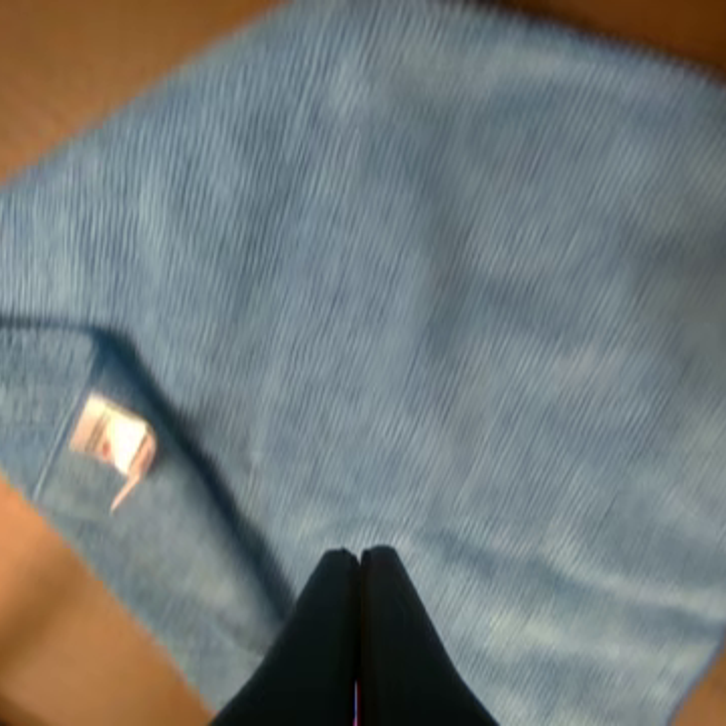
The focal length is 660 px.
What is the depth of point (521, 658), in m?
0.231
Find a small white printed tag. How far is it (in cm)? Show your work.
Pixel: (111, 436)
Edges: (74, 435), (142, 473)
Span in the image = √((142 - 74)² + (473 - 435)²) = 78 px
Real span ≈ 2.8 cm
Distance from the camera = focal length × real span / span in the image = 660 × 2.8 / 78 = 23.7 cm
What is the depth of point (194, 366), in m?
0.215
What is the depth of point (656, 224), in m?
0.182
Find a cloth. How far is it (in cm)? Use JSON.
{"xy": [493, 295], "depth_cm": 19.5}
